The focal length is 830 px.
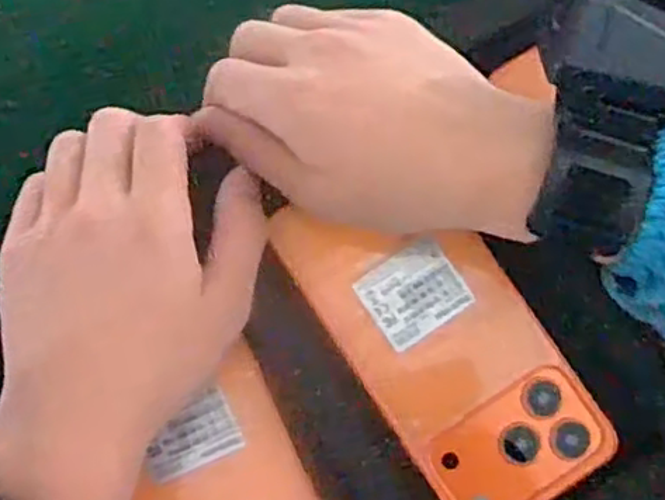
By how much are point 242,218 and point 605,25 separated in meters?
0.150

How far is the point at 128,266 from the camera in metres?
0.301

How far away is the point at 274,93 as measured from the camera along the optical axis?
31.5 cm

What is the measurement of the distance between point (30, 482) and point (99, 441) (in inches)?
0.98

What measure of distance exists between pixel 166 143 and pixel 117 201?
0.030 metres

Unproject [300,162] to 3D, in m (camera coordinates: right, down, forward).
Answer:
(-0.012, -0.033, 0.316)

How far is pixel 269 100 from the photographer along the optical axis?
0.316 metres

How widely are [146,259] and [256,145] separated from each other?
6.0 centimetres

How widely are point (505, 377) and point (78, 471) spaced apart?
0.167 m

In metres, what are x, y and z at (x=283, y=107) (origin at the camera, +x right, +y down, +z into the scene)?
(-0.018, -0.053, 0.314)

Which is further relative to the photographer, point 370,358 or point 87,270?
point 370,358

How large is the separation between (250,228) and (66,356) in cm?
8.2

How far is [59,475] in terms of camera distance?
0.938 feet

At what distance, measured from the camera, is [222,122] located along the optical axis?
330mm

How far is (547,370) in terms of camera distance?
33.5 centimetres

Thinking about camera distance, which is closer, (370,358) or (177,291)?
(177,291)

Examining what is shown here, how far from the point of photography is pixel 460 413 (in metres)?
0.335

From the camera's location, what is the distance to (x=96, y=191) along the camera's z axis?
319mm

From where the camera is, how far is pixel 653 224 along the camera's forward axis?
285mm

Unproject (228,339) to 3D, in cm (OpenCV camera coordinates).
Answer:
(-4.0, 3.4, 32.1)
